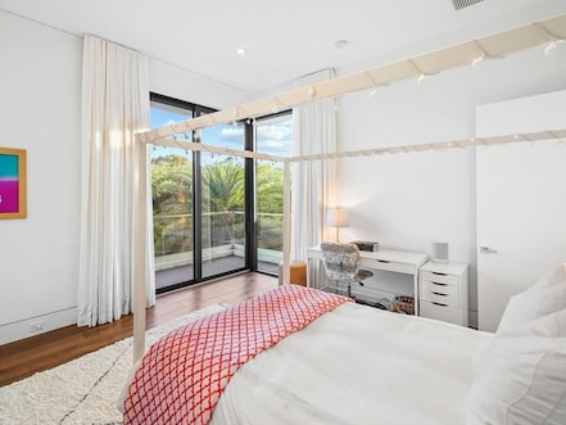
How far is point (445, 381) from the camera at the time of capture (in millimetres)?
1358

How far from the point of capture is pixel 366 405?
46.3 inches

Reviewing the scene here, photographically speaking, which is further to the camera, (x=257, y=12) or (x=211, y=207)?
(x=211, y=207)

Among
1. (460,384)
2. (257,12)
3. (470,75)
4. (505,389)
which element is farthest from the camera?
(470,75)

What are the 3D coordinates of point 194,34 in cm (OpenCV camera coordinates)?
(-94, -186, 295)

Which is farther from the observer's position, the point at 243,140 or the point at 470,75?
the point at 243,140

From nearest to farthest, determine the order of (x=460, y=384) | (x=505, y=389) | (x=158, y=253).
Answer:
(x=505, y=389) < (x=460, y=384) < (x=158, y=253)

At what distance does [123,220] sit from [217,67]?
2.28m

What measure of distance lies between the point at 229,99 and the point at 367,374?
13.9 feet

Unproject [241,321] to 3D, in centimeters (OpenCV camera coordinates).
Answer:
(-25, 62, 172)

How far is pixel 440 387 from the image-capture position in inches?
52.1

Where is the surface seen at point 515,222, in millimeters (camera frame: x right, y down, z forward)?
(2034, 80, 2966)

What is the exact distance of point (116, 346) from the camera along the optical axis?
8.39 ft

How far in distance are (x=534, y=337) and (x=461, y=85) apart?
9.72 ft

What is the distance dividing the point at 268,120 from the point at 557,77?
3347mm

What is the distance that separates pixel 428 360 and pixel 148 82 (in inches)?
148

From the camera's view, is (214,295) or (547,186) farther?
(214,295)

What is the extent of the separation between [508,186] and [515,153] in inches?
11.8

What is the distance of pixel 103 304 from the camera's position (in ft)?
9.82

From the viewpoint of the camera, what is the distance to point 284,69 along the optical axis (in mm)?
3989

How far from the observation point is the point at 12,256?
8.22 feet

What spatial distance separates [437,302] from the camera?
3113 mm

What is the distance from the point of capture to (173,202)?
401 centimetres
